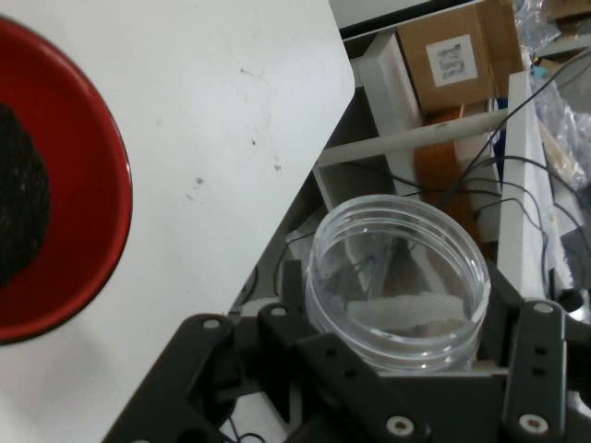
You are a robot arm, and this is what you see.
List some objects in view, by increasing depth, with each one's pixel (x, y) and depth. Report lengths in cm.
red bowl: [77, 137], 31.4 cm
cardboard box: [469, 53], 126.2 cm
clear plastic bag: [535, 30], 134.7 cm
clear plastic bag: [565, 133], 158.0 cm

